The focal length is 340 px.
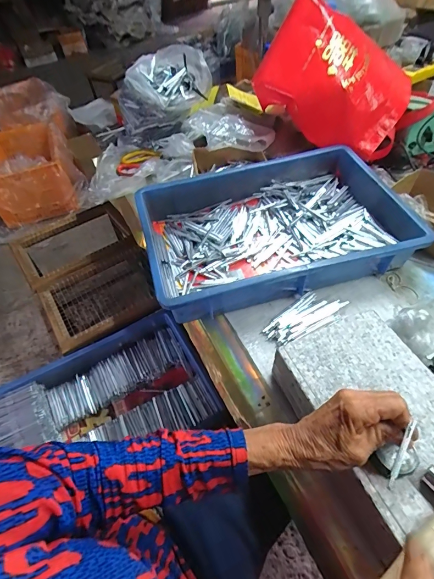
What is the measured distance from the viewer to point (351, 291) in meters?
0.561

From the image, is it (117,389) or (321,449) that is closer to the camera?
(321,449)

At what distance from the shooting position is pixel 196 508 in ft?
1.346

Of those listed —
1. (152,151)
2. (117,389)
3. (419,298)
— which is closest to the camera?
(419,298)

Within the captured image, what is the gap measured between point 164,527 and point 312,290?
388 millimetres

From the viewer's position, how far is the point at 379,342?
41.3cm

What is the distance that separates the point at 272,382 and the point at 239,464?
0.554 ft

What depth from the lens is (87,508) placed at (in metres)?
0.282

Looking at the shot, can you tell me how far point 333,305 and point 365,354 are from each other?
0.138m

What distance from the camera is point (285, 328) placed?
20.03 inches

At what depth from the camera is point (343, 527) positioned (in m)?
0.531

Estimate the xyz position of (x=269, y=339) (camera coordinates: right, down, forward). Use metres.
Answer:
(0.078, 0.075, 0.509)

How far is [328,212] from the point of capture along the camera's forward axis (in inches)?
25.75

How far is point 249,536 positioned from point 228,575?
4.6 cm

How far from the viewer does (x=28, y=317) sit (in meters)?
1.314

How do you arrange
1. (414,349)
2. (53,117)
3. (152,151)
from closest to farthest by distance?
(414,349), (152,151), (53,117)

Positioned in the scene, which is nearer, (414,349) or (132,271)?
(414,349)

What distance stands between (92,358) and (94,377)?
4.2 cm

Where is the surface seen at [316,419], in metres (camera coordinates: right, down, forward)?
(0.090, 0.118, 0.309)

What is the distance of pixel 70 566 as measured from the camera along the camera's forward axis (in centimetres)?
22.8

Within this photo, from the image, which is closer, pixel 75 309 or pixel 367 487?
pixel 367 487

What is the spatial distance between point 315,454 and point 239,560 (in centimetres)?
22.2

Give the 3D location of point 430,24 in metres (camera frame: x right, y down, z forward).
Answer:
(0.860, -1.066, 1.374)
